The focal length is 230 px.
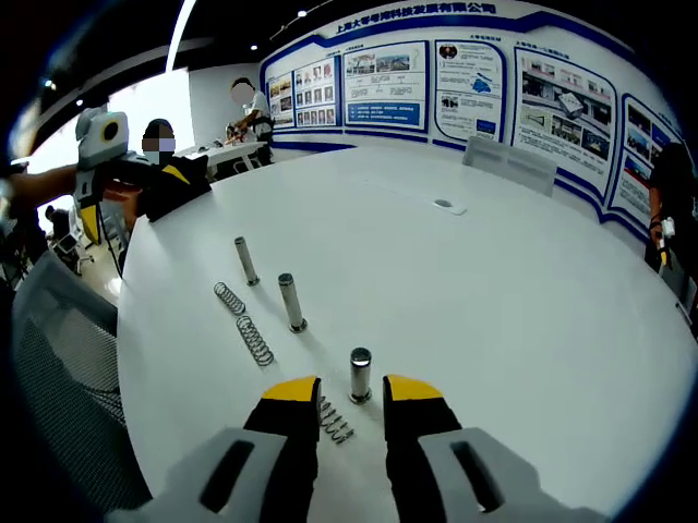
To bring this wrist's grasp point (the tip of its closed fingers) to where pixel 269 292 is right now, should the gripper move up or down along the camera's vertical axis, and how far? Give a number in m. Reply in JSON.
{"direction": "up", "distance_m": 0.037}

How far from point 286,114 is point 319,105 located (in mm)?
964

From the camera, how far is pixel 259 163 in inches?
88.06

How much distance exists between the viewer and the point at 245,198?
493 millimetres

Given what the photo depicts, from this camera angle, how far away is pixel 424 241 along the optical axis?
0.319m

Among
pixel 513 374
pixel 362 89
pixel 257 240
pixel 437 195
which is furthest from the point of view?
pixel 362 89

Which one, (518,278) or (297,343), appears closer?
(297,343)

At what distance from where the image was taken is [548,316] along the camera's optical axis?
0.640 feet

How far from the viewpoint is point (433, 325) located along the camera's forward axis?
0.201 metres

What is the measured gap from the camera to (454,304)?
220mm

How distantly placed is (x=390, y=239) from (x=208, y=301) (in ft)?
0.829

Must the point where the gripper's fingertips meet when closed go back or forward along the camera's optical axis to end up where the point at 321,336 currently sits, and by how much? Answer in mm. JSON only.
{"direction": "forward", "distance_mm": 68}

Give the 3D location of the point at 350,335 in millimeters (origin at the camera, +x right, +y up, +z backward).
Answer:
(-2, -57, -195)

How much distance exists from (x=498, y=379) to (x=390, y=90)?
8.761 feet

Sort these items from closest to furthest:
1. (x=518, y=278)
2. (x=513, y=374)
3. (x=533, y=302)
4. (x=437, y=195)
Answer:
(x=513, y=374) → (x=533, y=302) → (x=518, y=278) → (x=437, y=195)

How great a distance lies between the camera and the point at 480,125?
59.39 inches

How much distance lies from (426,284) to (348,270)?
0.091 m

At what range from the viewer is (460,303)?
0.726 feet

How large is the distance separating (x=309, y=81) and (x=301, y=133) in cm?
93.7

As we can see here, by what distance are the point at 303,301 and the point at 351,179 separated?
443 millimetres

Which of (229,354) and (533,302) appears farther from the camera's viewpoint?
(533,302)

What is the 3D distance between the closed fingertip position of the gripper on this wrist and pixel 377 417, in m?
0.044

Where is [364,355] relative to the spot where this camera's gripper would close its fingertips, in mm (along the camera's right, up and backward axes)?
(2, 17, 11)

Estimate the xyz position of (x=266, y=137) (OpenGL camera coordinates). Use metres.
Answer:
(-1.005, 1.535, -2.229)

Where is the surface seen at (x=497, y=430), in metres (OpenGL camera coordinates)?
(0.107, -0.119, -0.113)

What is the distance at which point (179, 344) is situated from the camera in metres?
0.173

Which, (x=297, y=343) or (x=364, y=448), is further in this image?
(x=297, y=343)
